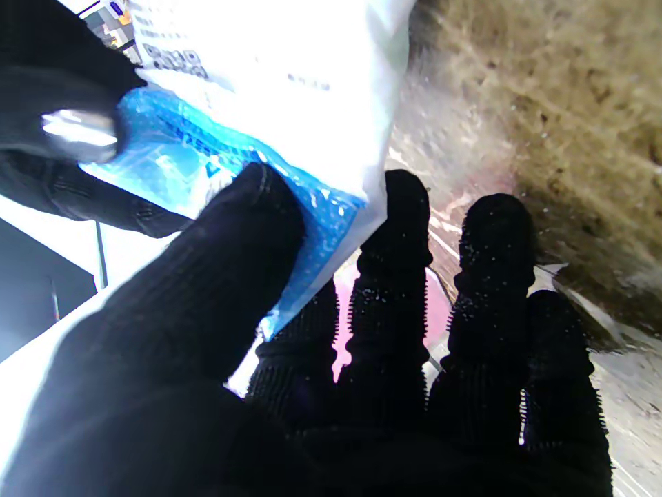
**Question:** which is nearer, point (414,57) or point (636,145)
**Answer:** Point (636,145).

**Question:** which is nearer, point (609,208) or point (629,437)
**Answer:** Point (609,208).

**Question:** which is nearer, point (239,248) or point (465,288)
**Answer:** Point (239,248).

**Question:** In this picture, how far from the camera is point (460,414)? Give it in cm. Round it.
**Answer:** 9 centimetres.

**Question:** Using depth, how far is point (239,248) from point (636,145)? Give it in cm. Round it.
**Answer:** 7 centimetres.

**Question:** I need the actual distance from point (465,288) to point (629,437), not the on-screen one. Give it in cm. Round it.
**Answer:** 10 centimetres.

